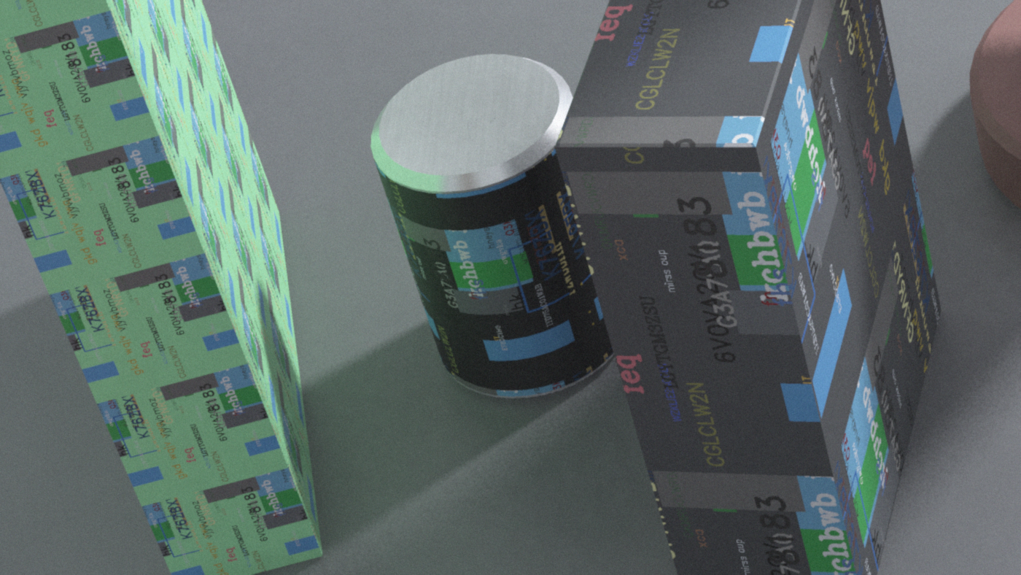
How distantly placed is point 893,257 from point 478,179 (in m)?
0.146

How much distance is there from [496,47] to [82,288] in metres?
0.337

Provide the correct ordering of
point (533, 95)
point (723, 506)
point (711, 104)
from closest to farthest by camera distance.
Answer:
point (711, 104) < point (723, 506) < point (533, 95)

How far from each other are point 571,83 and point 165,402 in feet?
0.964

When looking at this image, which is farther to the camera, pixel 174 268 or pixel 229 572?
pixel 229 572

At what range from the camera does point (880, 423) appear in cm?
112.1

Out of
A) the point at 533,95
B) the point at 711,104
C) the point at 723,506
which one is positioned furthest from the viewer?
the point at 533,95

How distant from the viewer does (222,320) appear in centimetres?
111.0

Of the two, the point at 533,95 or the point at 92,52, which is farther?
the point at 533,95

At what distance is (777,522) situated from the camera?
1.084 metres

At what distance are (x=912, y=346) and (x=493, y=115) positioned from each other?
169 mm

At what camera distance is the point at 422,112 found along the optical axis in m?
1.183

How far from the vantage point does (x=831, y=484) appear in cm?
106.4

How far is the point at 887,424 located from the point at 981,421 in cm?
4.9

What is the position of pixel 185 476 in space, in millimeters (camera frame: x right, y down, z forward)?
(-113, 66, 1153)

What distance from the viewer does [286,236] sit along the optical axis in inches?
52.18

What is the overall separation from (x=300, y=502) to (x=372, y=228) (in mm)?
179

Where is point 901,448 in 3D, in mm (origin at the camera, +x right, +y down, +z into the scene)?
(136, 56, 1151)

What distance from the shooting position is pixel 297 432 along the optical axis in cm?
120.7

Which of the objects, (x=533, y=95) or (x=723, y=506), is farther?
(x=533, y=95)

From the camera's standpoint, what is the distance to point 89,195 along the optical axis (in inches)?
42.06

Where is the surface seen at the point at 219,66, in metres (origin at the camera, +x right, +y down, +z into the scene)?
(-0.111, -0.084, 1.267)

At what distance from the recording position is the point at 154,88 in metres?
1.076
